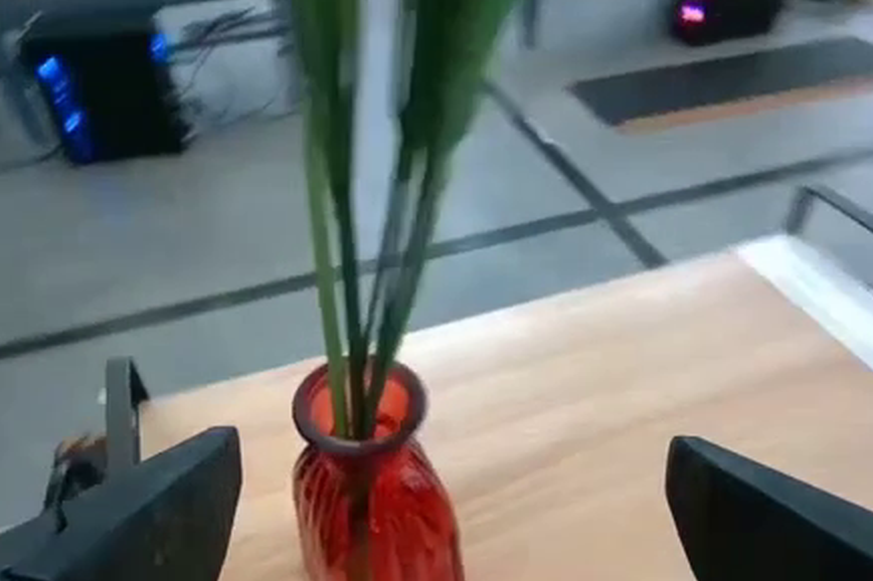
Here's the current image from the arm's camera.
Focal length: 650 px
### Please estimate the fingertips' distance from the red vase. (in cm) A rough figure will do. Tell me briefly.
Straight-line range from the fingertips to the red vase: 9cm.

